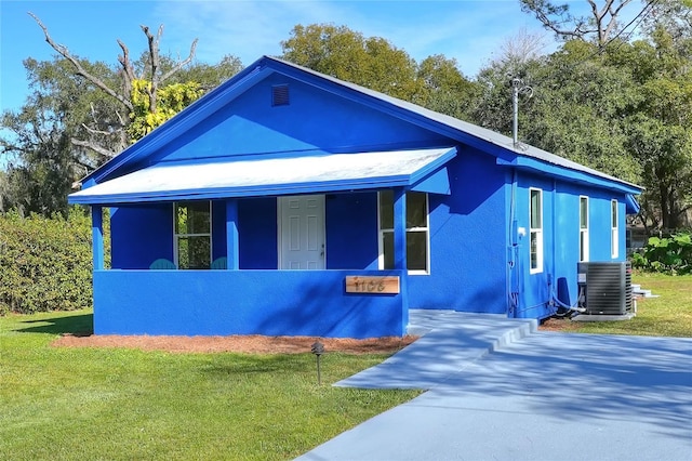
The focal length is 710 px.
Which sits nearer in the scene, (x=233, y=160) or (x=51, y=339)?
(x=51, y=339)

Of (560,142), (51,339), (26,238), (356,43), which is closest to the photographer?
(51,339)

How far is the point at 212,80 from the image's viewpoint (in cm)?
3906

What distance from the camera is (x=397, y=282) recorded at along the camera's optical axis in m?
10.5

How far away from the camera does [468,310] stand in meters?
12.4

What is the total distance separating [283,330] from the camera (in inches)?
449

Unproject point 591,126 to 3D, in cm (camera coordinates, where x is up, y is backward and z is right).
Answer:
(394, -2698, 929)

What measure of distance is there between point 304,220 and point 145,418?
7453 mm

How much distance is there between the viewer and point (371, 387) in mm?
7535

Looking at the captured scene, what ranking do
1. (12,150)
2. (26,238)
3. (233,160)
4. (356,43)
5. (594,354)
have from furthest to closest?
1. (356,43)
2. (12,150)
3. (26,238)
4. (233,160)
5. (594,354)

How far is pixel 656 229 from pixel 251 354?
111 feet

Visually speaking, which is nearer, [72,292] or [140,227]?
[140,227]

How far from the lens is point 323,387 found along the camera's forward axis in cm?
756

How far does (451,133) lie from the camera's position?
12.1 meters

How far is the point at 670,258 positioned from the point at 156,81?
65.5 feet

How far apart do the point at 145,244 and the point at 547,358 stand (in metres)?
9.43

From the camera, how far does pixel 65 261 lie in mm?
17906

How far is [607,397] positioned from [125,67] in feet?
80.5

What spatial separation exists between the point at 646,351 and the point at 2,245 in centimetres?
1444

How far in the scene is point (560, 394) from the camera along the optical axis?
706 cm

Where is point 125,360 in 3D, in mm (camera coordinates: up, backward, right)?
(-1795, -9836, -3031)

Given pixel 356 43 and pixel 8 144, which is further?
pixel 356 43

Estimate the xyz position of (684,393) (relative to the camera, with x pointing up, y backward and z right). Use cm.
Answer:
(-159, -698, 332)
